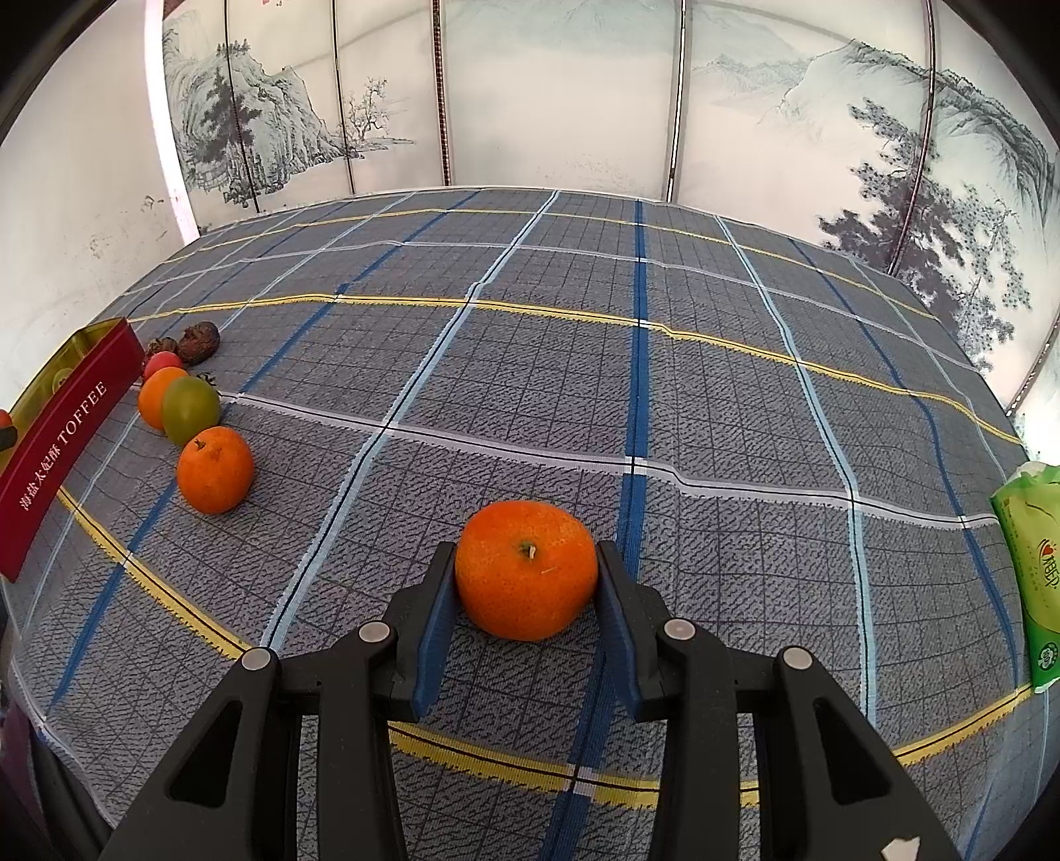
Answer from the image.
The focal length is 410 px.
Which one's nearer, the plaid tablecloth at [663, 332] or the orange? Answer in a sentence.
The orange is closest.
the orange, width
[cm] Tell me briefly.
roughly 3.6 cm
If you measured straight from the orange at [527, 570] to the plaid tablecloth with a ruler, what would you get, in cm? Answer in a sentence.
My estimate is 17.4 cm.
